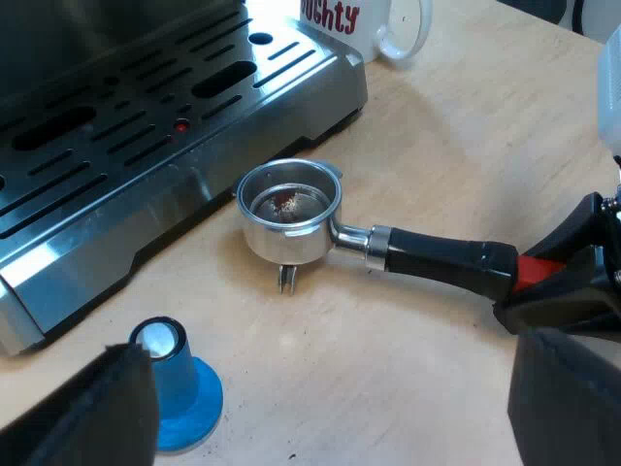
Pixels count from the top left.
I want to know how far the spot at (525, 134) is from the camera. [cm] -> 48.6 cm
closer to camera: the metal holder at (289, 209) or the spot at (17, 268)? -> the spot at (17, 268)
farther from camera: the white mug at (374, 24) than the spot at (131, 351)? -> yes
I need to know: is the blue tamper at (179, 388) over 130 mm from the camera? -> yes
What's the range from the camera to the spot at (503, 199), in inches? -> 17.0 in
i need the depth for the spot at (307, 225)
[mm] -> 325 mm
